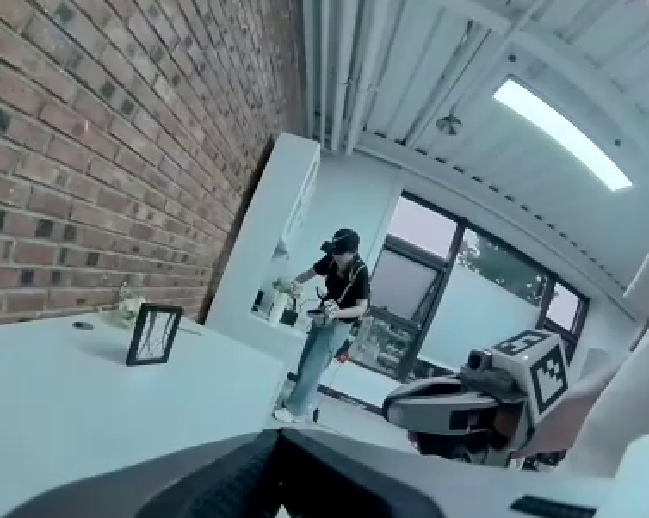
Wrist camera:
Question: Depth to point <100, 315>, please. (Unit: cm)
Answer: 58.9

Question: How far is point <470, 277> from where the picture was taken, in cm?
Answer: 321.9

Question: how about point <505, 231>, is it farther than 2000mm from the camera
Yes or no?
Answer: yes

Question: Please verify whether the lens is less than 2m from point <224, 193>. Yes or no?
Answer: yes

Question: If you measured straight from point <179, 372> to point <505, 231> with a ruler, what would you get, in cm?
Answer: 385.9

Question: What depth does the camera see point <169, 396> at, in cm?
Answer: 41.8

